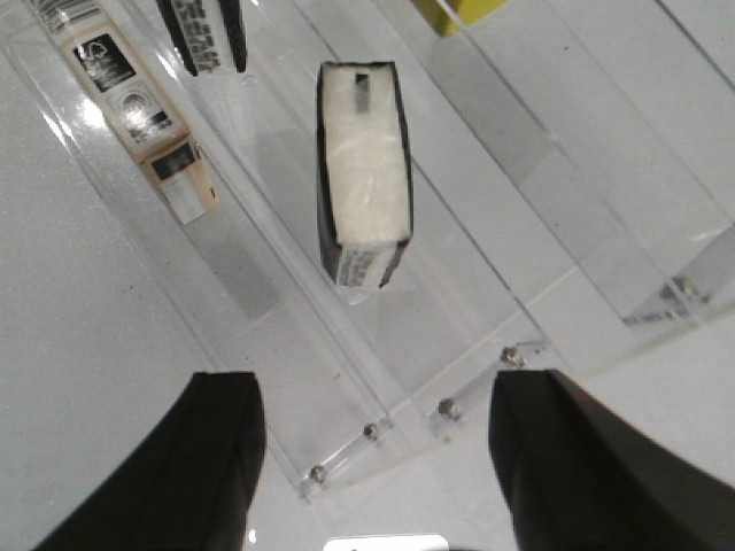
Query: The spot at pixel column 244, row 321 from the spot at pixel column 140, row 336, distance? Measure in cm.
Result: 5.0
Query: The spot at pixel column 573, row 131 from the spot at pixel column 478, row 454, distance? Measure in cm.
Result: 19.5
Query: The spot at pixel column 428, row 144 from the spot at pixel column 267, row 394, distance? Measure in cm.
Result: 16.5
Query: what is distance of the spot at pixel column 428, row 144 to the camera
Measure in cm.
Result: 32.6
